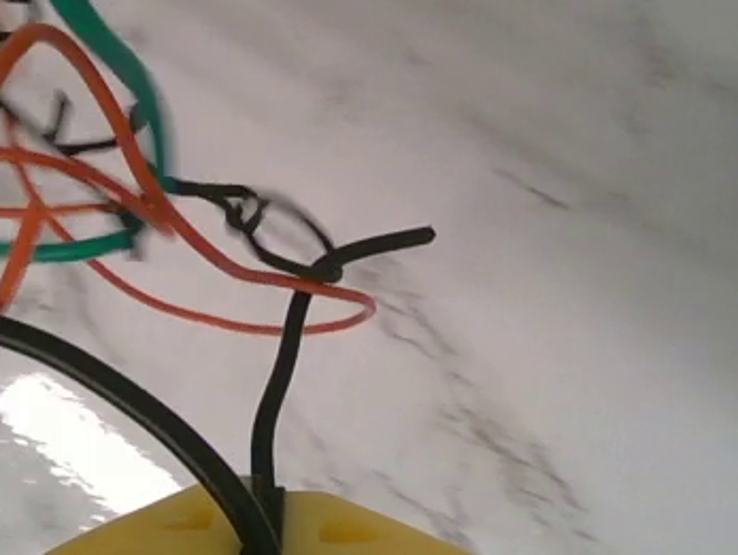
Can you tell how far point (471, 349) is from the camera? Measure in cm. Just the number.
18.4

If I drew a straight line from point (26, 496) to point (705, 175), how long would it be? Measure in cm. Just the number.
17.3

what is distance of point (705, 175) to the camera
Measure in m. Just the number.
0.174

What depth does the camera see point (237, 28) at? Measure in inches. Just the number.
7.6

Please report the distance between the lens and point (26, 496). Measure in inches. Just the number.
8.1

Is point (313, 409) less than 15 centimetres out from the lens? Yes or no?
no

